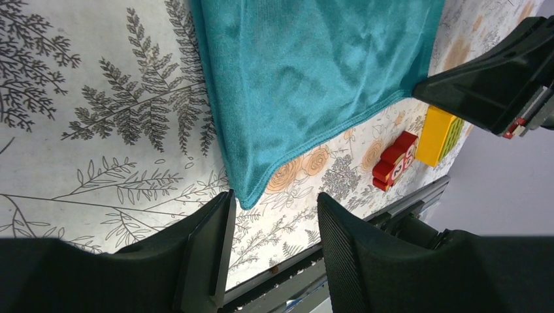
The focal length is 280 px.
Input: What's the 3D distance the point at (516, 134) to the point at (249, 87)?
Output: 9.9 inches
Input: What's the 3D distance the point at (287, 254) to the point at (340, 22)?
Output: 8.6 inches
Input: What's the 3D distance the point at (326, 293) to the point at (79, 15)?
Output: 17.8 inches
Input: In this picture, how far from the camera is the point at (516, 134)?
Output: 9.8 inches
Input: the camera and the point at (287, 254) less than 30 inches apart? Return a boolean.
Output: true
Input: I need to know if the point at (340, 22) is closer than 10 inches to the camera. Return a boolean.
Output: true
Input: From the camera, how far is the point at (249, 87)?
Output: 5.9 inches
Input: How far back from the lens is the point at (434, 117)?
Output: 14.8 inches
